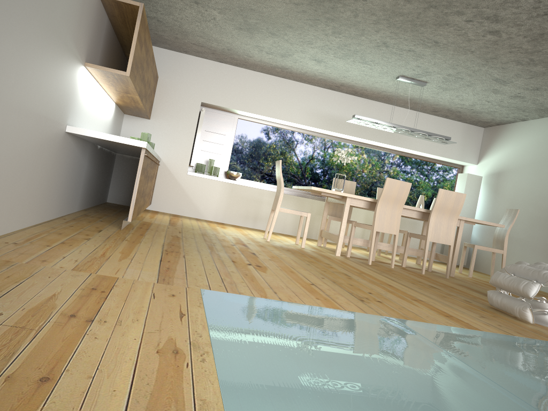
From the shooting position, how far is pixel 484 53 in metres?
4.99

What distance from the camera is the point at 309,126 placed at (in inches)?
303

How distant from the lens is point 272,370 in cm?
150

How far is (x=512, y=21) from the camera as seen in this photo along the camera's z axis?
4.13 meters

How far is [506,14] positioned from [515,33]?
0.43m

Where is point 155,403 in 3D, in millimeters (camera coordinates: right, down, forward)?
(-284, 509, 1138)

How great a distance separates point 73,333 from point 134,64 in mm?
3318

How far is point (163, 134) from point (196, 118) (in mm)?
556

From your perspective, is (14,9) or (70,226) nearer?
(14,9)

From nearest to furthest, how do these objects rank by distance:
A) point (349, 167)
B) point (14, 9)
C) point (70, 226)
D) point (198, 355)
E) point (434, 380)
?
point (198, 355), point (434, 380), point (14, 9), point (70, 226), point (349, 167)

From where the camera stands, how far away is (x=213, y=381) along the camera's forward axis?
1.33 m

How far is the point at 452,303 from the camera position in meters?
3.67

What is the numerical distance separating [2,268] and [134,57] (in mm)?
2621

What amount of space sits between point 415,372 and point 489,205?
6.72 metres

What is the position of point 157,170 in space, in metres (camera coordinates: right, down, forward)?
(-1.76, -0.31, 7.19)

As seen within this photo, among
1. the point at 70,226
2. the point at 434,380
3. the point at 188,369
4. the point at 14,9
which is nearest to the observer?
the point at 188,369

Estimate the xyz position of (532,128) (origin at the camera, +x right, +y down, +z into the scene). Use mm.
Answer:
(3895, -942, 7140)

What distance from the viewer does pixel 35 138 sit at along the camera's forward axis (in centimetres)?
315

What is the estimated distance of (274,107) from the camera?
7573 millimetres

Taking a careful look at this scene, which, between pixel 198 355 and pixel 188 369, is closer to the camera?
pixel 188 369

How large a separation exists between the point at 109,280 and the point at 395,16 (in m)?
3.62

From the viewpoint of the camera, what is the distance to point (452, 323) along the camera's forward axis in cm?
287

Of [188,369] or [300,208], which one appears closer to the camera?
[188,369]
